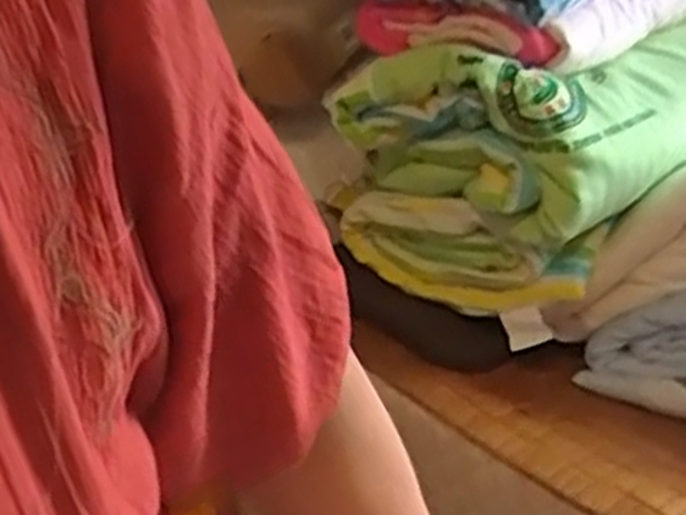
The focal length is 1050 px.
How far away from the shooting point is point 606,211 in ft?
3.158

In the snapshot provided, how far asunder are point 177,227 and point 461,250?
0.785 m

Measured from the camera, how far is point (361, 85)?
1035 mm

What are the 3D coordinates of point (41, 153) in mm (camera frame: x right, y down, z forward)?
(-77, -26, 274)

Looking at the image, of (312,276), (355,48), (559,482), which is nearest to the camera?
(312,276)

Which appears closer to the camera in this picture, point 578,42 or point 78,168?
point 78,168

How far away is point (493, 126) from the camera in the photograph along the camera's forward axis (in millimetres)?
984

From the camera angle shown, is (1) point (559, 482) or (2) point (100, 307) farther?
(1) point (559, 482)

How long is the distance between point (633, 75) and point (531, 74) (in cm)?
14.5

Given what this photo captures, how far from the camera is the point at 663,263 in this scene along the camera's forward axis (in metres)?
1.007

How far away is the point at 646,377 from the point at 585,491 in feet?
0.555

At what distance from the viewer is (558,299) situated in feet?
3.394

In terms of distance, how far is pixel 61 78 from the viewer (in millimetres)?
276

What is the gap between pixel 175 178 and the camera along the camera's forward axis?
0.313 metres

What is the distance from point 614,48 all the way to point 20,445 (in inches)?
33.41

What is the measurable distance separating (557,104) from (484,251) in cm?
18.0

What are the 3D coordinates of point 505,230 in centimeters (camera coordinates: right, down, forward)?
(15.4, -2.6, 99.3)

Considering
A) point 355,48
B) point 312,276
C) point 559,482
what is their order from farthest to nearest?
point 355,48, point 559,482, point 312,276

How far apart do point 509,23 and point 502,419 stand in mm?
374

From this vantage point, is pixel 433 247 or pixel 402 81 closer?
pixel 402 81

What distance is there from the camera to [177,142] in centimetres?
30.6

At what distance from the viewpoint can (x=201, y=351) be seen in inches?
13.96

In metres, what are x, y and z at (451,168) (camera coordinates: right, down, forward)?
(0.112, -0.092, 1.076)
